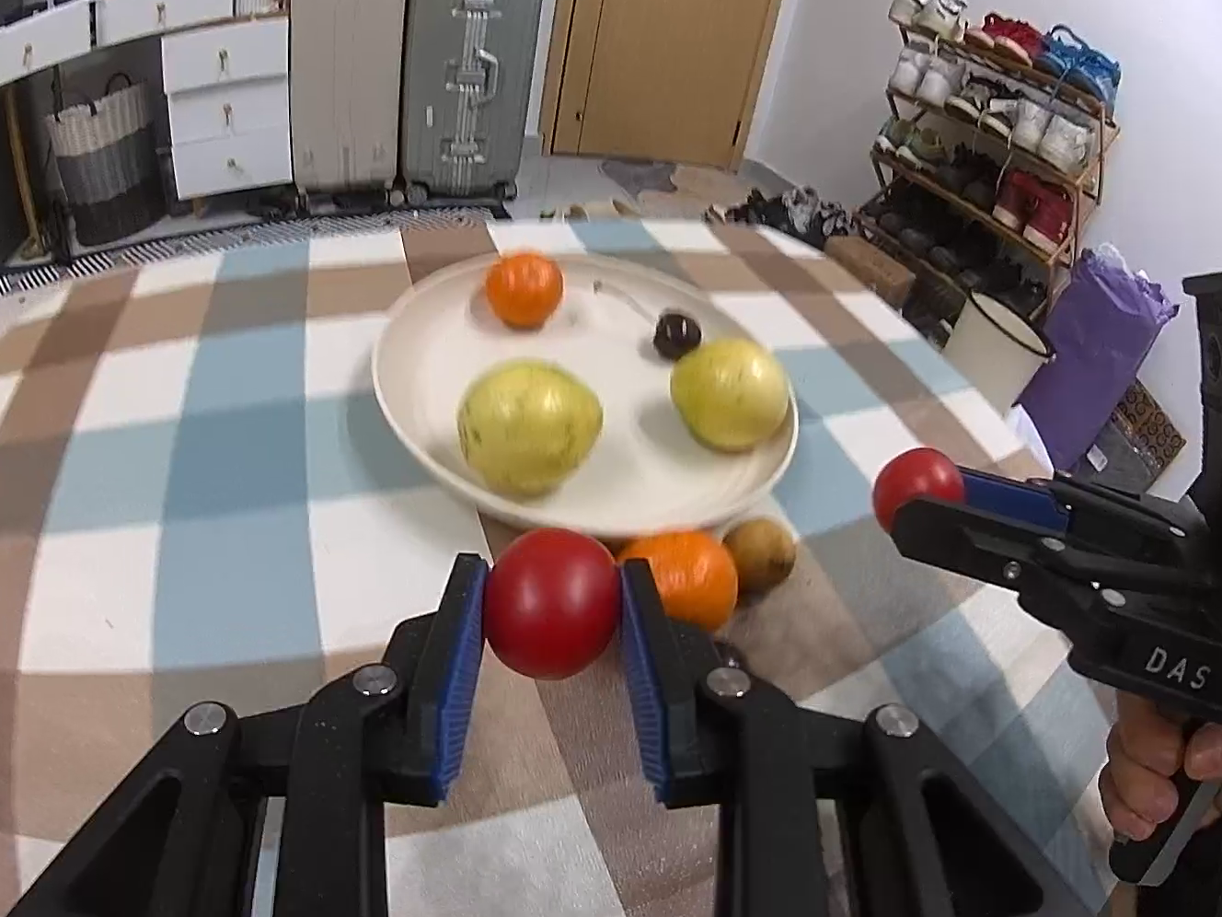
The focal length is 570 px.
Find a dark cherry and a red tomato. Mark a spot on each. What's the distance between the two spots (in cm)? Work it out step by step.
Dark cherry: at (676, 333), depth ≈ 29.2 cm
Red tomato: at (554, 587), depth ≈ 10.7 cm
Offset in the image plane ≈ 10.4 cm
Depth offset = 29.2 - 10.7 = 18.5 cm
Straight-line distance = √(offset in the image plane² + depth offset²) = √(10.4² + 18.5²) = 21.2 cm
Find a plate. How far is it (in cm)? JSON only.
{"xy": [646, 479], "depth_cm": 23.9}
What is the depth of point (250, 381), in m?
0.253
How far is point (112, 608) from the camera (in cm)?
15.5
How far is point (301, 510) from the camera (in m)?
0.205
